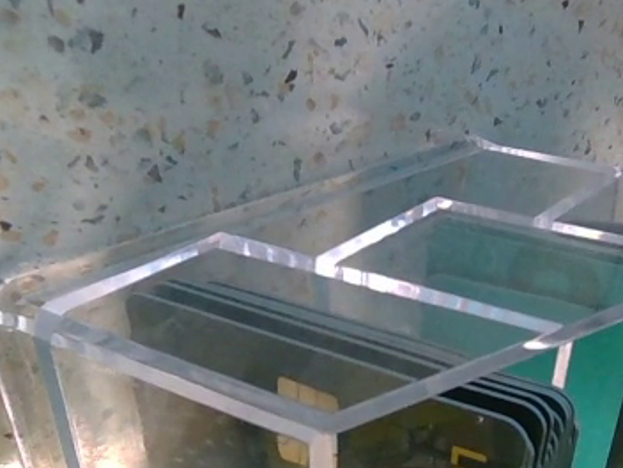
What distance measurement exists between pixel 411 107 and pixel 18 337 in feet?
0.248

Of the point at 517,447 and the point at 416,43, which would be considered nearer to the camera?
the point at 517,447

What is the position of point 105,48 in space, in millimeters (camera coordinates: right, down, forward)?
(-25, -22, 88)

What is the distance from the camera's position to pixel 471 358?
0.244 feet

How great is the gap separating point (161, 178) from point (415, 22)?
5.2 centimetres

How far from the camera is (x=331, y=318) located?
8.3 cm

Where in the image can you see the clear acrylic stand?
(209, 280)

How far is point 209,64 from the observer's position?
0.320 feet

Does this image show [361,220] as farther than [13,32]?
Yes

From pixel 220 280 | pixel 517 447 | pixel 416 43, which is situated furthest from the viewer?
pixel 416 43

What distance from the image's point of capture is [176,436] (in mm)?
84

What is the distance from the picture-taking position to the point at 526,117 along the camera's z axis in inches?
5.88

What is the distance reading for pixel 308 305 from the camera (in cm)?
8.6

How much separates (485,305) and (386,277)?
1.4 cm

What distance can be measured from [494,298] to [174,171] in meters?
0.048

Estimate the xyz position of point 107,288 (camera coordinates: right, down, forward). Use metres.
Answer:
(-0.027, 0.007, 0.092)

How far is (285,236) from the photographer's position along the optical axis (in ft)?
0.341

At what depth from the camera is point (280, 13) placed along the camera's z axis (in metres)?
0.102
